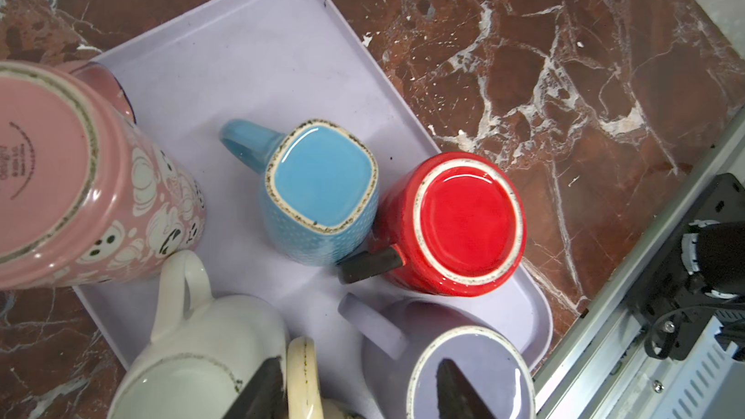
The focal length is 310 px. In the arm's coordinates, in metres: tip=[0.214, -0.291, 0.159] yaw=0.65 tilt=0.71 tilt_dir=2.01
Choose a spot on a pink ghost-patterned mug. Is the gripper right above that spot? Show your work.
Pink ghost-patterned mug: pixel (61, 200)
Where the gripper would land: (325, 320)
Offset right in the image ~ -0.110 m
Offset up in the image ~ 0.056 m
Image right, in the arm's axes = (cos(yaw), sin(yaw)) = (cos(0.65), sin(0.65)) = (0.796, 0.605)
Image up, in the arm's axes = (-sin(yaw), cos(yaw)) = (-0.605, 0.796)
Move = offset right * image right + offset up * image up = -0.110 * (0.796, 0.605) + 0.056 * (-0.605, 0.796) = (-0.121, -0.022) m
Goal = tip + move = (0.214, -0.291) + (-0.121, -0.022) = (0.093, -0.313) m
Length of the move = sqrt((-0.121)**2 + (-0.022)**2) = 0.123 m
Lined up (within 0.02 m)? 0.123 >= 0.02, so no
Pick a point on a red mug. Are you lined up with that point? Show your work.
Red mug: pixel (449, 231)
Where the gripper would land: (325, 320)
Offset right in the image ~ 0.065 m
Offset up in the image ~ 0.054 m
Image right, in the arm's axes = (cos(yaw), sin(yaw)) = (cos(0.65), sin(0.65)) = (0.796, 0.605)
Image up, in the arm's axes = (-sin(yaw), cos(yaw)) = (-0.605, 0.796)
Move = offset right * image right + offset up * image up = 0.065 * (0.796, 0.605) + 0.054 * (-0.605, 0.796) = (0.019, 0.082) m
Goal = tip + move = (0.214, -0.291) + (0.019, 0.082) = (0.233, -0.209) m
Length of the move = sqrt(0.019**2 + 0.082**2) = 0.084 m
Lined up (within 0.02 m)? 0.084 >= 0.02, so no
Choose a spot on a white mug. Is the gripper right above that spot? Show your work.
White mug: pixel (211, 344)
Where the gripper would land: (325, 320)
Offset right in the image ~ -0.056 m
Offset up in the image ~ 0.002 m
Image right, in the arm's axes = (cos(yaw), sin(yaw)) = (cos(0.65), sin(0.65)) = (0.796, 0.605)
Image up, in the arm's axes = (-sin(yaw), cos(yaw)) = (-0.605, 0.796)
Move = offset right * image right + offset up * image up = -0.056 * (0.796, 0.605) + 0.002 * (-0.605, 0.796) = (-0.046, -0.032) m
Goal = tip + move = (0.214, -0.291) + (-0.046, -0.032) = (0.168, -0.323) m
Length of the move = sqrt((-0.046)**2 + (-0.032)**2) = 0.056 m
Lined up (within 0.02 m)? 0.056 >= 0.02, so no
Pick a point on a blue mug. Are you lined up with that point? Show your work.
Blue mug: pixel (315, 166)
Where the gripper would land: (325, 320)
Offset right in the image ~ -0.014 m
Offset up in the image ~ 0.079 m
Image right, in the arm's axes = (cos(yaw), sin(yaw)) = (cos(0.65), sin(0.65)) = (0.796, 0.605)
Image up, in the arm's axes = (-sin(yaw), cos(yaw)) = (-0.605, 0.796)
Move = offset right * image right + offset up * image up = -0.014 * (0.796, 0.605) + 0.079 * (-0.605, 0.796) = (-0.059, 0.054) m
Goal = tip + move = (0.214, -0.291) + (-0.059, 0.054) = (0.155, -0.237) m
Length of the move = sqrt((-0.059)**2 + 0.054**2) = 0.080 m
Lined up (within 0.02 m)? 0.080 >= 0.02, so no
